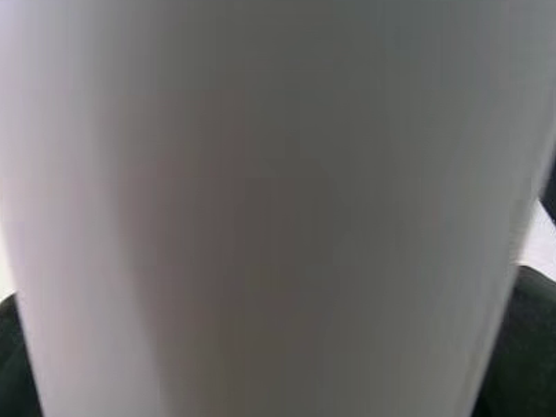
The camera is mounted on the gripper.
the spot at pixel (x=536, y=386) distance to camera (mm):
68
the spot at pixel (x=124, y=194) z-depth (mm):
51
the spot at pixel (x=66, y=29) range from camera (mm):
47
the spot at pixel (x=358, y=266) depth estimate (mm):
54
measured depth of the spot at pixel (x=545, y=368) (mm):
67
